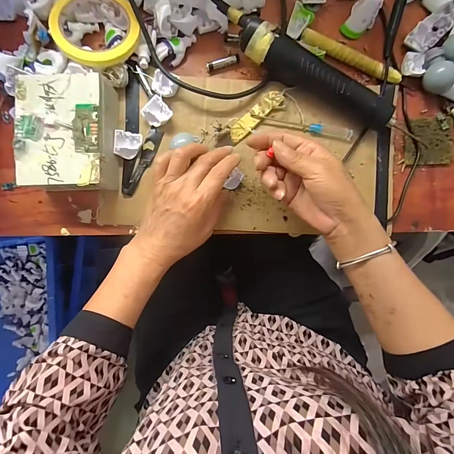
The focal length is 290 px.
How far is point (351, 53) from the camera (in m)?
0.357
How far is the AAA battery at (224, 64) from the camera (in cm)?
36.8
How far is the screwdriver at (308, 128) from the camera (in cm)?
36.5
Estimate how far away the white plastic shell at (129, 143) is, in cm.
35.7
